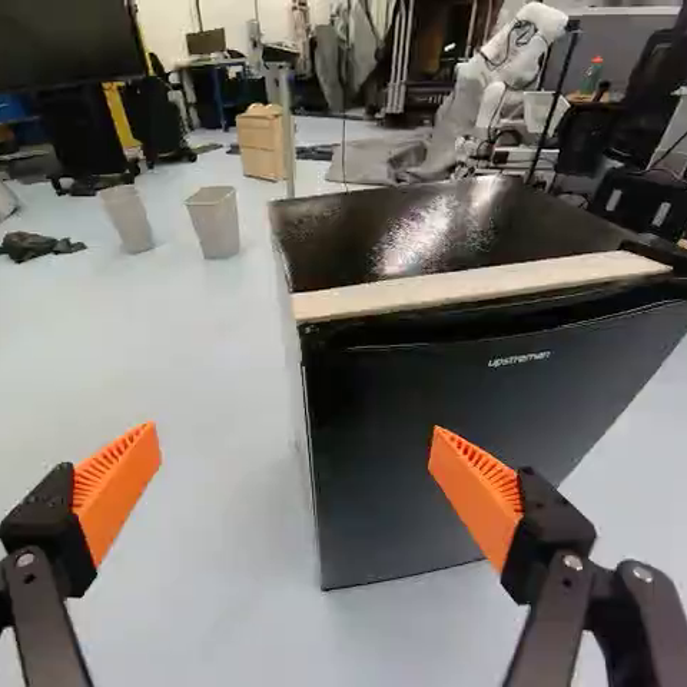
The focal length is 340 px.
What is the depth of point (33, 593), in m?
0.093
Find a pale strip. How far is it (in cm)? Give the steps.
Location: (484, 285)
Endpoints: (292, 309), (657, 262)
Size in pixels = √((657 - 292)² + (309 - 262)²) = 368 px
True size ≈ 42.3 cm
Distance from the camera = focal length · true size / size in pixels = 340 · 42.3 / 368 = 39.1 cm
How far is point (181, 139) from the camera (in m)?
4.557
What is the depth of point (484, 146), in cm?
211.9
